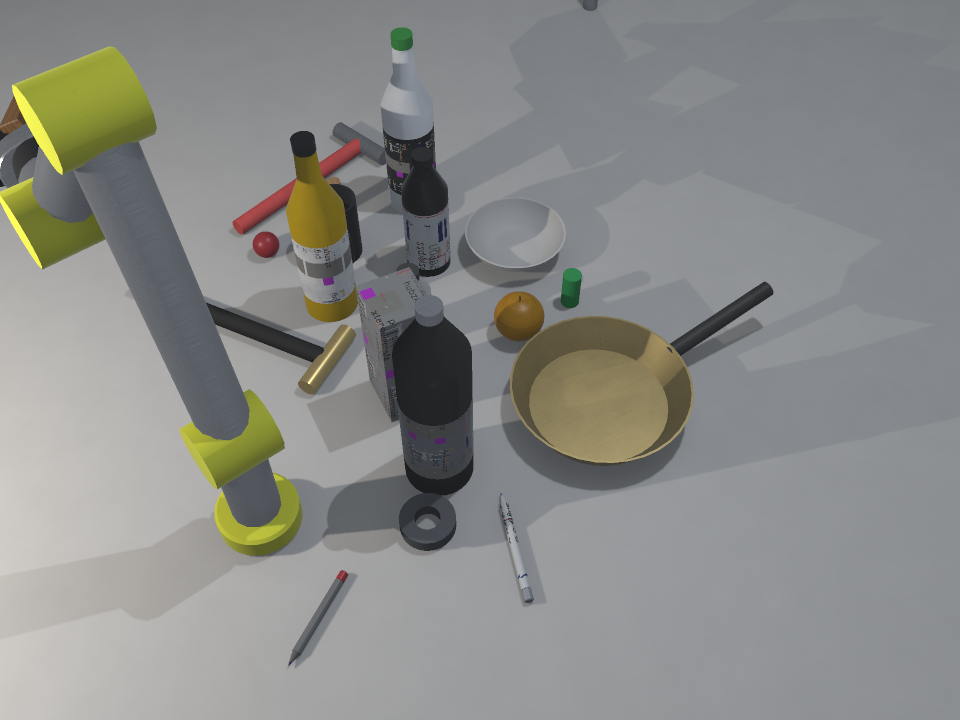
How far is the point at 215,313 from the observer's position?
4.584 ft

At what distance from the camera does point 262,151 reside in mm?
1652

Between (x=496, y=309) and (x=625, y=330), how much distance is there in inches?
7.11

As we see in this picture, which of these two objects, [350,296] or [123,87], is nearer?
[123,87]

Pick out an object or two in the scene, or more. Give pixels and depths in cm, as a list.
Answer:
- bottle (426, 215): 137.6 cm
- hammer (291, 344): 136.3 cm

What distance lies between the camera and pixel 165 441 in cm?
129.3

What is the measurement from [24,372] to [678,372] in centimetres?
89.6

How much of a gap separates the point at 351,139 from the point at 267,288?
0.330 meters

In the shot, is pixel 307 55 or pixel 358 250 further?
pixel 307 55

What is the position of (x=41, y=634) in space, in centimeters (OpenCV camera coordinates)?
(-50.2, 31.4, 112.9)

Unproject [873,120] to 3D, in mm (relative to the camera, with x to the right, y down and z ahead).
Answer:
(677, -412, 1698)

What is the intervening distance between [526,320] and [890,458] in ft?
1.658

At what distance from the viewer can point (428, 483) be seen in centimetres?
122.0

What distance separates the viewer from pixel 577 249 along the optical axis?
1508mm

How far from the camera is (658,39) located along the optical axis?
6.060ft

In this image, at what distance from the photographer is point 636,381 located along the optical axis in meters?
1.346

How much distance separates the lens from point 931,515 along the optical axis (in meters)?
1.221

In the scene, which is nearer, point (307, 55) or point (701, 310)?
point (701, 310)
